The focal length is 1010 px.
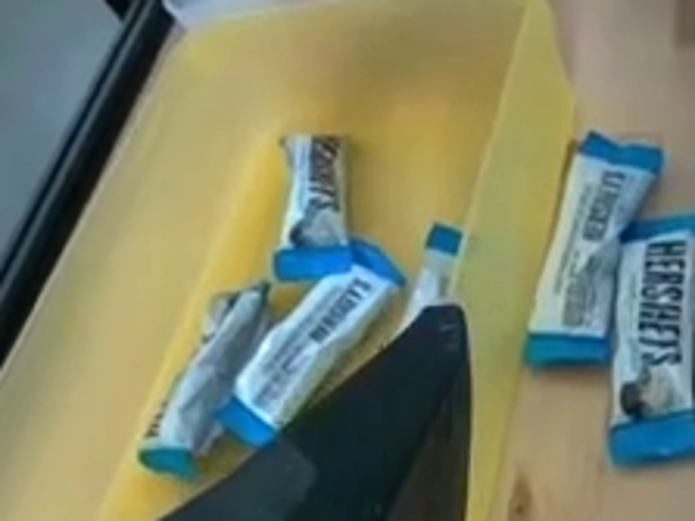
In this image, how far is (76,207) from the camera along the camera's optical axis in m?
0.55

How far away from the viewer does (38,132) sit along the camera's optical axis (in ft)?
8.17

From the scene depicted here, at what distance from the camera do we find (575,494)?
1.065ft

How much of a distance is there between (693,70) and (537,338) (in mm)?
136

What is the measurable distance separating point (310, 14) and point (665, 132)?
0.16 metres

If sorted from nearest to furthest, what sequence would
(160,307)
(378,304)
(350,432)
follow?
(350,432)
(378,304)
(160,307)

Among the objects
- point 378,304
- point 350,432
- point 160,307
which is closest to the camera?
point 350,432

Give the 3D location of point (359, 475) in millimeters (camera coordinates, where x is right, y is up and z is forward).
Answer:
(1, -14, 71)

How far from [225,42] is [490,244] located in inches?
7.83

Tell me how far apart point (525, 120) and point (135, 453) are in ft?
0.69

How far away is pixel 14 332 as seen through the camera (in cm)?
51.5

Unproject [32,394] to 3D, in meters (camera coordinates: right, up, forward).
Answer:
(-0.116, -0.049, 0.407)

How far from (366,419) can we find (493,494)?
0.894 ft

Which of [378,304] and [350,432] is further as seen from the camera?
[378,304]

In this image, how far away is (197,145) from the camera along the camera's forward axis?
48.9 centimetres

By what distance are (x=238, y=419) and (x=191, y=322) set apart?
80mm

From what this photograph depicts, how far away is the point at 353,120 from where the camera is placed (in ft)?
1.57

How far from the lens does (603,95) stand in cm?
41.3

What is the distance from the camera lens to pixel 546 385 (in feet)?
1.15

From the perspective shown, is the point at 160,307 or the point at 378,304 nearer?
the point at 378,304

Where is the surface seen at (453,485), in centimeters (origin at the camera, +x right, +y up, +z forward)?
(1.0, -2.0, 9.1)

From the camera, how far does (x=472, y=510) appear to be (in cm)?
33.1
